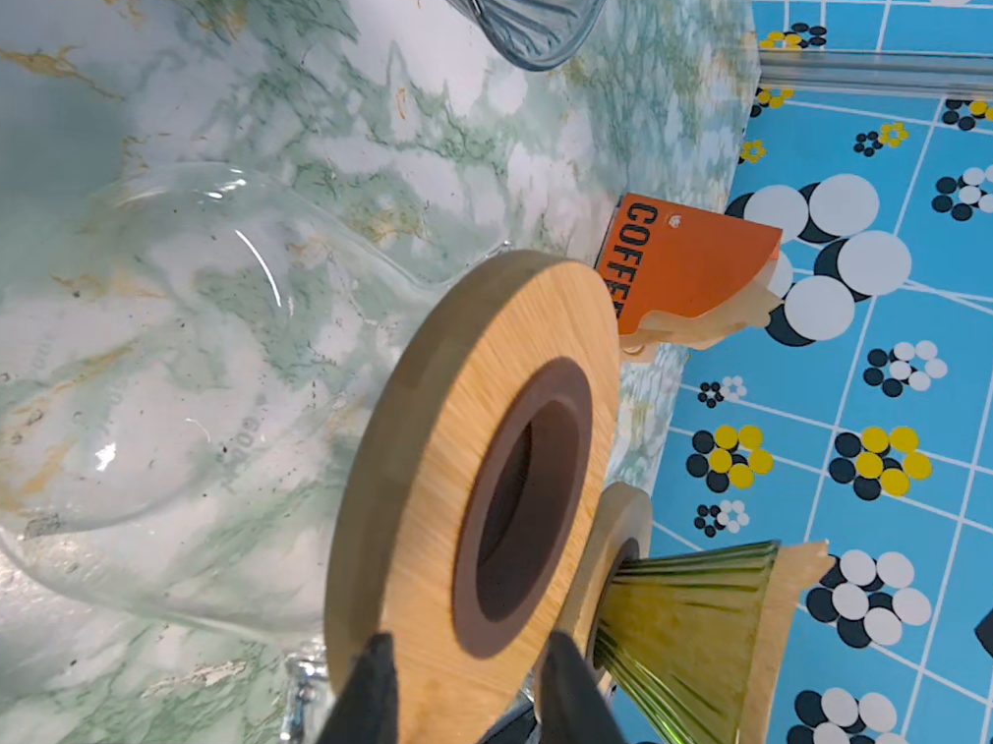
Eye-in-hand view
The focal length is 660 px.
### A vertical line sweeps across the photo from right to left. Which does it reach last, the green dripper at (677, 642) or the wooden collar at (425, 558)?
the wooden collar

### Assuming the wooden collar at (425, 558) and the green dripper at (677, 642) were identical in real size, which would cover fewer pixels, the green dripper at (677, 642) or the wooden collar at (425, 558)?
the green dripper

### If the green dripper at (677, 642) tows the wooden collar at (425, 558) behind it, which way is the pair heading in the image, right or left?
right

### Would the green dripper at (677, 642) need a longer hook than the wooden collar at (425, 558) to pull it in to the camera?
yes

